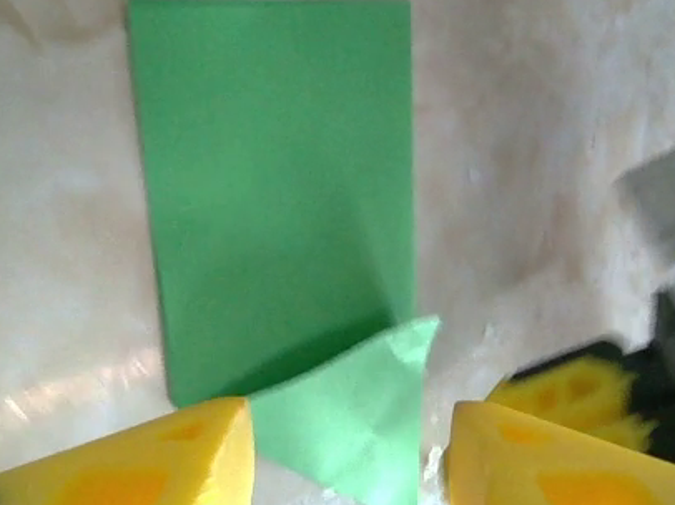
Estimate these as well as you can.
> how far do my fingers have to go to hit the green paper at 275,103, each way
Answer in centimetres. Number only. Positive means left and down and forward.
2.0, -1.7, 9.6
